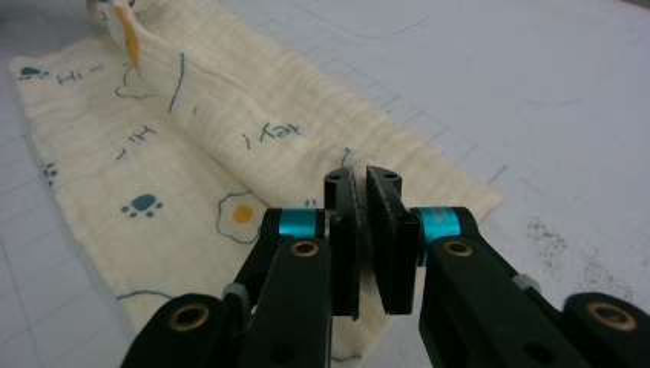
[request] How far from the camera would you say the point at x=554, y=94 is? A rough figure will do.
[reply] 9 inches
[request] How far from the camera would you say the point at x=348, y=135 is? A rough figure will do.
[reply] 7 inches
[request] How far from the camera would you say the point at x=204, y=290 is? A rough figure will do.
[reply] 5 inches
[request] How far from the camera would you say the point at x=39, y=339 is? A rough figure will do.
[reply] 5 inches
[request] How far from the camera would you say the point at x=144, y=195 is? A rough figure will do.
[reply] 6 inches
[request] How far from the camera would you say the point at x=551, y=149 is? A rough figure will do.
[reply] 7 inches
